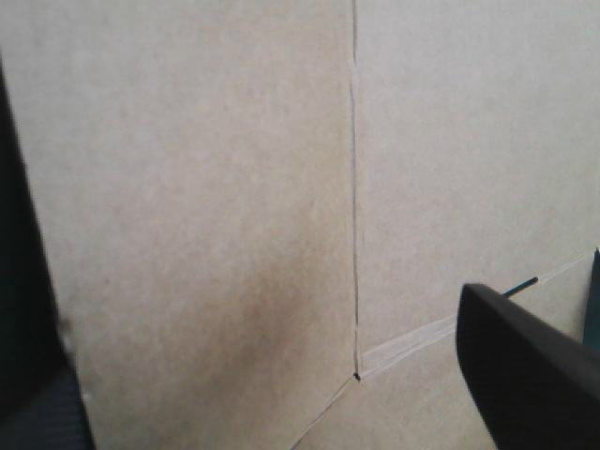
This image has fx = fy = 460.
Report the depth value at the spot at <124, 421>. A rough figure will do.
About 0.10 metres from the camera.
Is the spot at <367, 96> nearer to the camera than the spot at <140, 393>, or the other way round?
I'd say the spot at <140, 393>.
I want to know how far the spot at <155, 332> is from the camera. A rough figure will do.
The spot at <155, 332> sits about 0.12 metres away.
